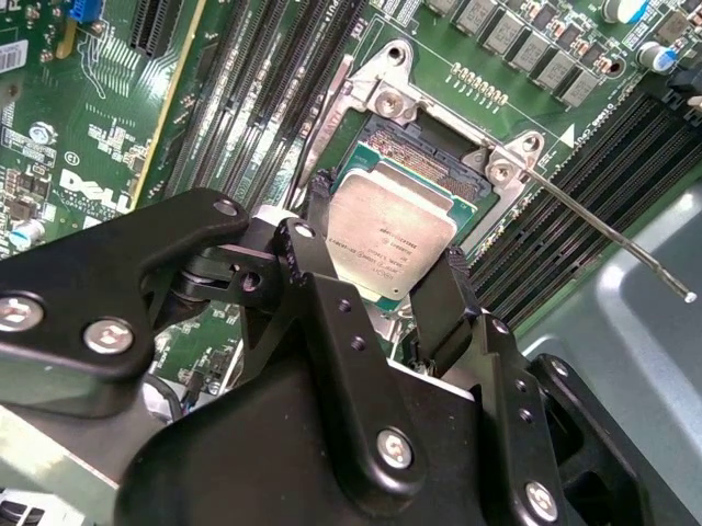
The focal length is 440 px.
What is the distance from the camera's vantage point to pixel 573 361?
0.17m

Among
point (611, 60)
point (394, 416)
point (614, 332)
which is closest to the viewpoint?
point (394, 416)

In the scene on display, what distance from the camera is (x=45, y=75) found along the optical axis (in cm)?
13.9

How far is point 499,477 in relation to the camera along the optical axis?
70mm

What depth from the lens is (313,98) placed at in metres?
0.14

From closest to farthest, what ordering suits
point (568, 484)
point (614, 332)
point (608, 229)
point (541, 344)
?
point (568, 484), point (608, 229), point (614, 332), point (541, 344)

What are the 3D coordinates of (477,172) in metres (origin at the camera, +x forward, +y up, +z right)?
(0.155, 0.032, 0.046)

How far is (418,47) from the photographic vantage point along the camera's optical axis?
13.3cm

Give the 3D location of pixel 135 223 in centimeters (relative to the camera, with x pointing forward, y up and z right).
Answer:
(8.5, 0.7, -4.2)

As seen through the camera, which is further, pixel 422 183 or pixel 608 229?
pixel 422 183

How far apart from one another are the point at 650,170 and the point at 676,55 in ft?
0.13

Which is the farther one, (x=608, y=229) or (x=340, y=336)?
(x=608, y=229)

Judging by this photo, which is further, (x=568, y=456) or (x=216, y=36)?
(x=216, y=36)

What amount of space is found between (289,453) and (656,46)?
152 millimetres

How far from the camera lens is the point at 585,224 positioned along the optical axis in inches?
6.47

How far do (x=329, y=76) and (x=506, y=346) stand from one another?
97 millimetres

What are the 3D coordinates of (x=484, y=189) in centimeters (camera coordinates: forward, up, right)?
(15.6, 2.6, 4.8)

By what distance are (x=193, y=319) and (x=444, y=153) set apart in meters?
0.13

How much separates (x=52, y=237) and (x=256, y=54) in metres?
0.12

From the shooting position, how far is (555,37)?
0.428 feet

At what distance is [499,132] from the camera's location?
0.15 metres

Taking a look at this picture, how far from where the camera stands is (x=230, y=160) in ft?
0.50

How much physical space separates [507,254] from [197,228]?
4.95 inches
